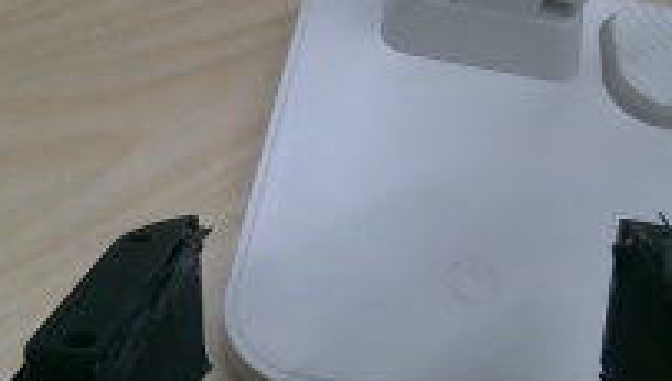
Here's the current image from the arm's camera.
**Which of the point at <355, 104> and the point at <577, 306> is at the front, depth-wise?**
point at <577, 306>

**I need to know: is the point at <362, 74> nearer the camera than the point at <1, 319> is?**
Nope.

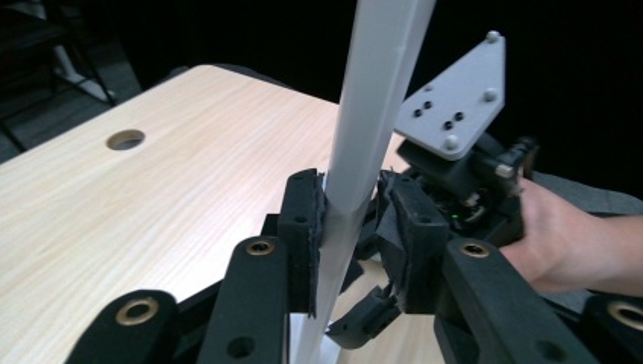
**Which of the point at <191, 112> and the point at <49, 314> is at the front, depth-wise?**
point at <49, 314>

**I need to know: is the point at <61, 331> nearer the camera than the point at <373, 132> is?**
Nope.

